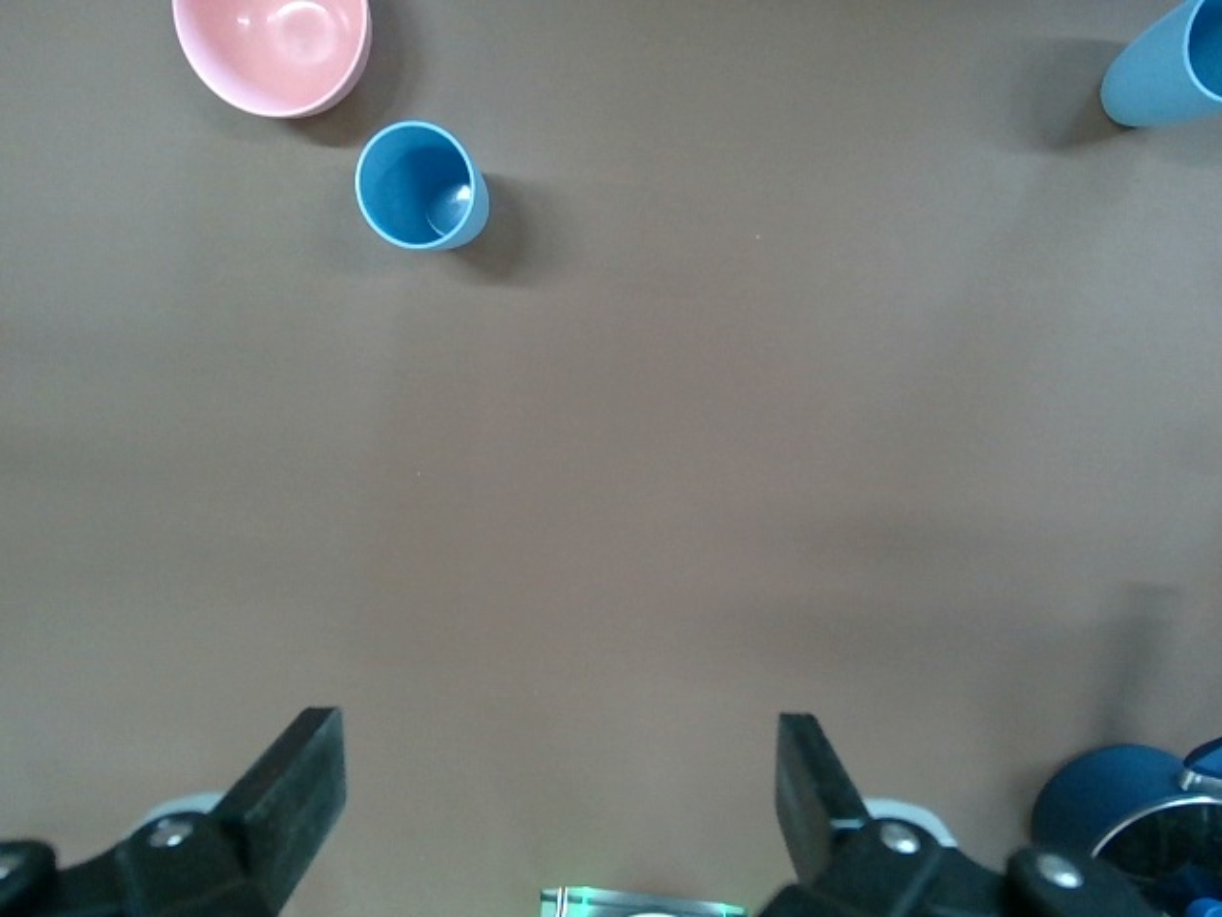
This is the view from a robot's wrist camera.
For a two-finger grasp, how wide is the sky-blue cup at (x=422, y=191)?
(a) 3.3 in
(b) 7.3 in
(a) 3.3 in
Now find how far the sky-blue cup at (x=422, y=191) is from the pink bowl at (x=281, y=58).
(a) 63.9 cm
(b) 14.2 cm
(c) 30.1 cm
(b) 14.2 cm
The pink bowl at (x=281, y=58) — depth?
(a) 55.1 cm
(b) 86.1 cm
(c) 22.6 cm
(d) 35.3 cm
(a) 55.1 cm
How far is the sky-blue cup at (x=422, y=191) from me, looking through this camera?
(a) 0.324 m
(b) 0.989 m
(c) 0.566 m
(c) 0.566 m
